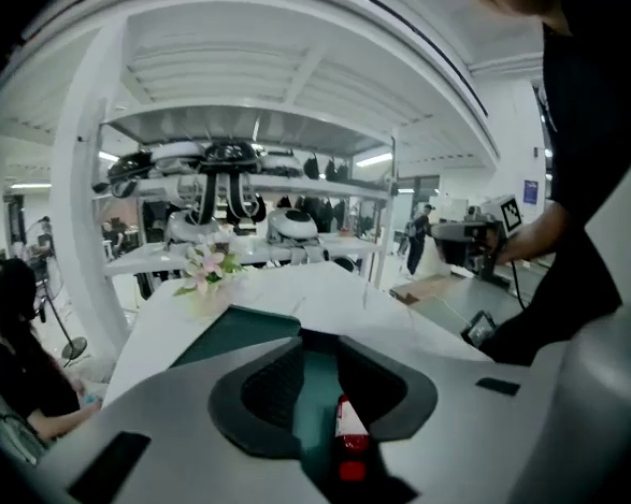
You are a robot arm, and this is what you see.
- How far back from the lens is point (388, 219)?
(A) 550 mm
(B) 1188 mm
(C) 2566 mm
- B
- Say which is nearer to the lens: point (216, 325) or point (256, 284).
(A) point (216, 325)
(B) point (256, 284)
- A
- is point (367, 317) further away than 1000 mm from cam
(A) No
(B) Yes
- A
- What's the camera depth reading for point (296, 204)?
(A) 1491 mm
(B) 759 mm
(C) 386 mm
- A
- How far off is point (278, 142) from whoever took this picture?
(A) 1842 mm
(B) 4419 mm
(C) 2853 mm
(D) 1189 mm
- D
